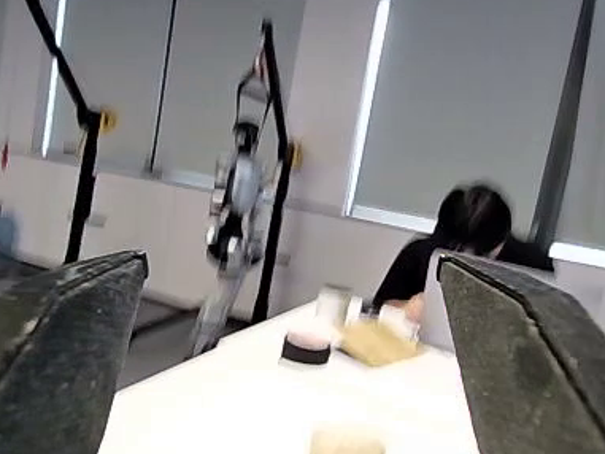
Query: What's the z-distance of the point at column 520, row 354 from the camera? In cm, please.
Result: 6.8 centimeters or so.
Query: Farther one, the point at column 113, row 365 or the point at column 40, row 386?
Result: Farther: the point at column 113, row 365
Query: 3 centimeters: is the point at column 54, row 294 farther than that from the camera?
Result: Yes
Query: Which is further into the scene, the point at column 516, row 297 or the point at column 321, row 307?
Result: The farther one is the point at column 321, row 307.
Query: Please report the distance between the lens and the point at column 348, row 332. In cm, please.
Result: The depth is 97.6 centimeters.
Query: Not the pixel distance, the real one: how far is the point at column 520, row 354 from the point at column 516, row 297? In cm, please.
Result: Looks like 0.9 centimeters.
